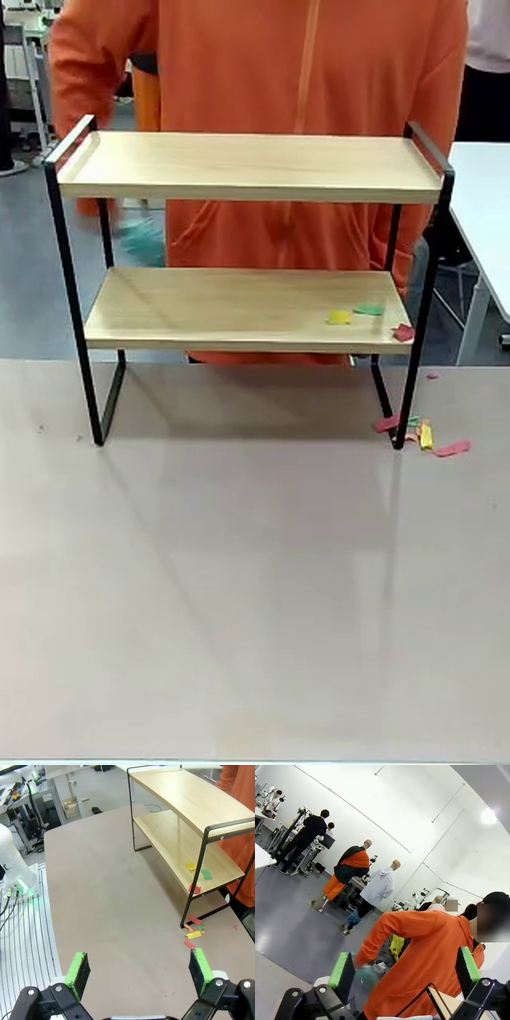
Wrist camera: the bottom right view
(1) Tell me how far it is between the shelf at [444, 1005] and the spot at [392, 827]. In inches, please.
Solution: 232 in.
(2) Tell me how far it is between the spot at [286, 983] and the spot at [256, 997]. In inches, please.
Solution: 16 in.
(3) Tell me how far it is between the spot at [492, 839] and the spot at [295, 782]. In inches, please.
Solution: 263 in.
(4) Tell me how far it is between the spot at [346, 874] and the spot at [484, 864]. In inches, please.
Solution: 151 in.
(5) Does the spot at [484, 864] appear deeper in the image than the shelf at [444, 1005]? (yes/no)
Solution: Yes.
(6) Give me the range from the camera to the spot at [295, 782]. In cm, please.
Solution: 533 cm.
